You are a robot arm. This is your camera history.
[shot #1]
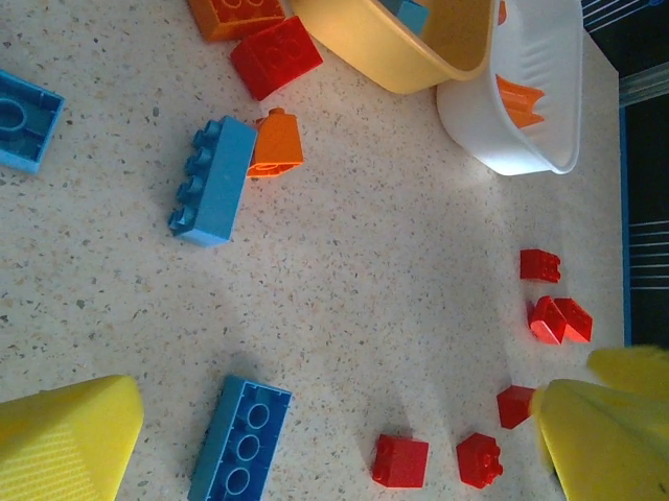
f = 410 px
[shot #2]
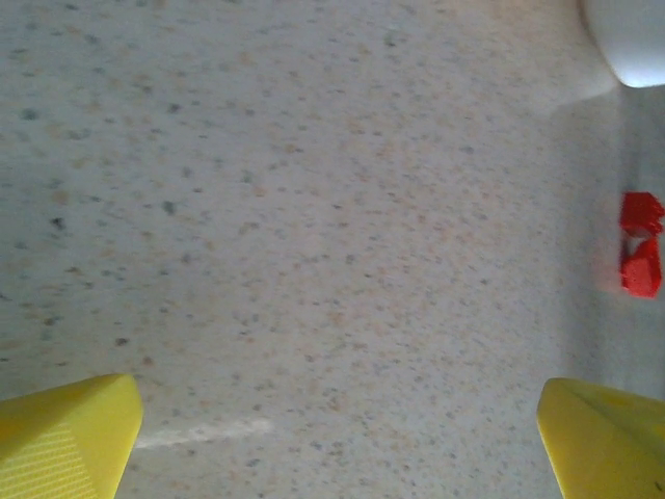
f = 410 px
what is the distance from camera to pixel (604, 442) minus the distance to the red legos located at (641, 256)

-29.3 cm

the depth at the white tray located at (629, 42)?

28.0 cm

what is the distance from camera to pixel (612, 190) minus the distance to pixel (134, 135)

24.2 cm

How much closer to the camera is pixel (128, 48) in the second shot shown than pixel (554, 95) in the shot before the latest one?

32.4 cm

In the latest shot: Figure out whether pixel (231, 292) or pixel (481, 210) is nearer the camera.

pixel (231, 292)

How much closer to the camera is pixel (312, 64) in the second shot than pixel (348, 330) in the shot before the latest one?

13.9 cm

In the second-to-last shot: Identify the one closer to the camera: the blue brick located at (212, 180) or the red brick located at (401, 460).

the blue brick

